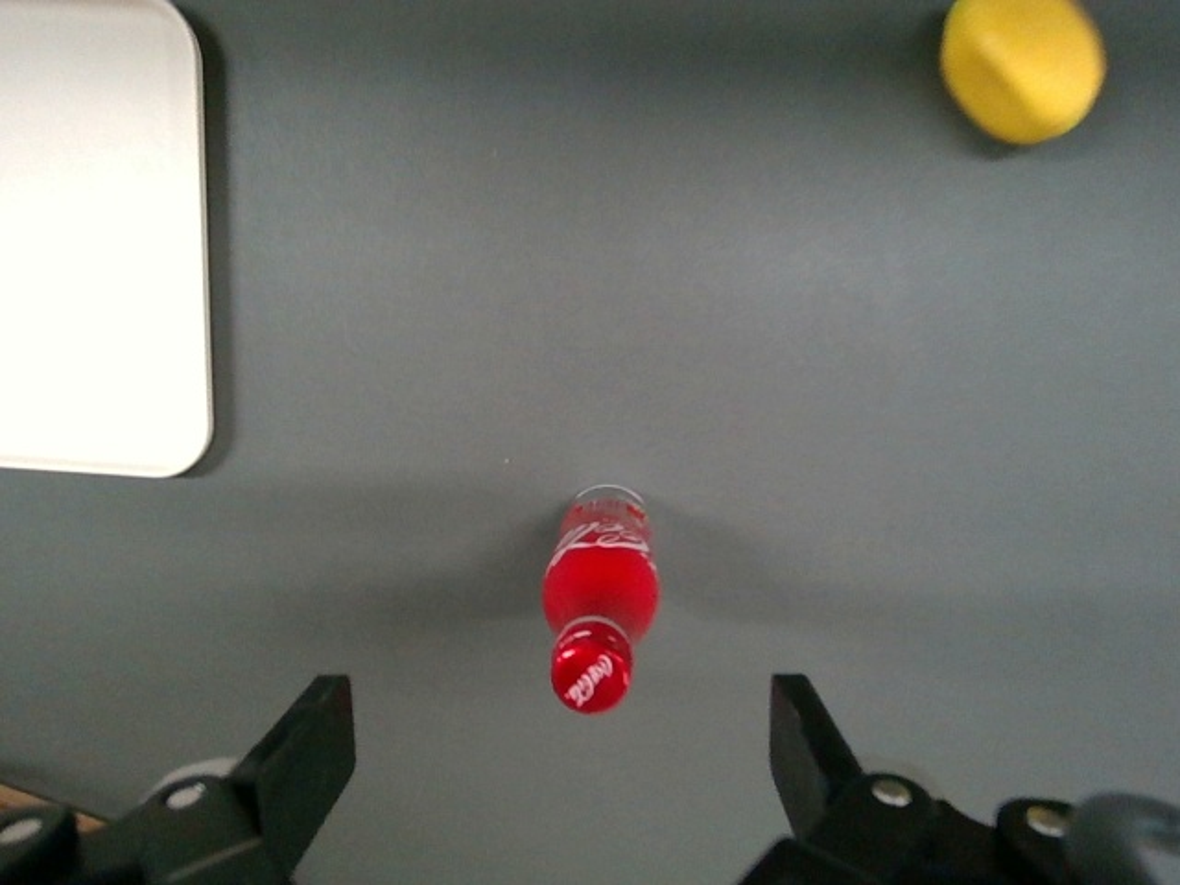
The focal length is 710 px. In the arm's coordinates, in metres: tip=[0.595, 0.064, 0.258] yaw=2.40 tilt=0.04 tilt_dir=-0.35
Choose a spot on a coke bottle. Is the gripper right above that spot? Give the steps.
Coke bottle: at (600, 618)
Spot straight below the gripper: (598, 471)
Error right in the image ≈ 0.005 m
Error up in the image ≈ -0.026 m
Image right, in the arm's axes = (cos(yaw), sin(yaw)) = (cos(2.40), sin(2.40)) = (-0.737, 0.675)
Image up, in the arm's axes = (-sin(yaw), cos(yaw)) = (-0.675, -0.737)
Move = error right × image right + error up × image up = 0.005 × (-0.737, 0.675) + (-0.026) × (-0.675, -0.737) = (0.014, 0.023) m
Target = tip + move = (0.595, 0.064) + (0.014, 0.023) = (0.609, 0.087) m
Distance to move = √(0.014² + 0.023²) = 0.027 m
Lined up (within 0.02 m)? 0.027 ≥ 0.02, so no
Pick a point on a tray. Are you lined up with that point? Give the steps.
Tray: at (104, 233)
Spot straight below the gripper: (598, 471)
Error right in the image ≈ -0.280 m
Error up in the image ≈ 0.142 m
Image right, in the arm's axes = (cos(yaw), sin(yaw)) = (cos(2.40), sin(2.40)) = (-0.737, 0.675)
Image up, in the arm's axes = (-sin(yaw), cos(yaw)) = (-0.675, -0.737)
Move = error right × image right + error up × image up = -0.280 × (-0.737, 0.675) + 0.142 × (-0.675, -0.737) = (0.111, -0.294) m
Target = tip + move = (0.595, 0.064) + (0.111, -0.294) = (0.706, -0.230) m
Distance to move = √(0.111² + (-0.294)²) = 0.314 m
Lined up (within 0.02 m)? 0.314 ≥ 0.02, so no
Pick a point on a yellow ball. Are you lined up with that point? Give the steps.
Yellow ball: at (1022, 65)
Spot straight below the gripper: (598, 471)
Error right in the image ≈ 0.205 m
Error up in the image ≈ 0.200 m
Image right, in the arm's axes = (cos(yaw), sin(yaw)) = (cos(2.40), sin(2.40)) = (-0.737, 0.675)
Image up, in the arm's axes = (-sin(yaw), cos(yaw)) = (-0.675, -0.737)
Move = error right × image right + error up × image up = 0.205 × (-0.737, 0.675) + 0.200 × (-0.675, -0.737) = (-0.286, -0.009) m
Target = tip + move = (0.595, 0.064) + (-0.286, -0.009) = (0.309, 0.055) m
Distance to move = √((-0.286)² + (-0.009)²) = 0.286 m
Lined up (within 0.02 m)? 0.286 ≥ 0.02, so no
